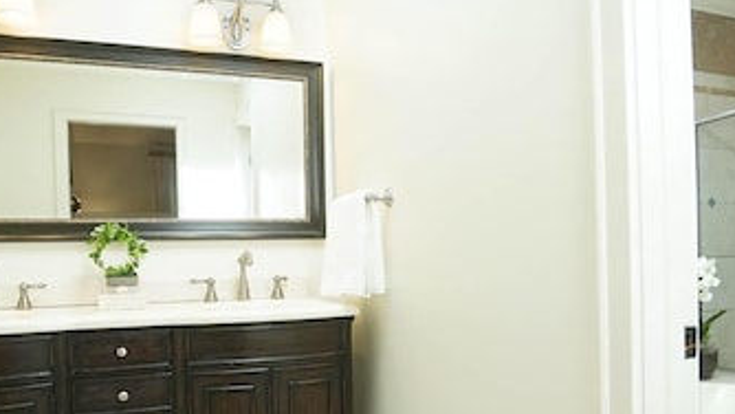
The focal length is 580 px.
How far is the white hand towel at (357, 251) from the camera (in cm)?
193.0
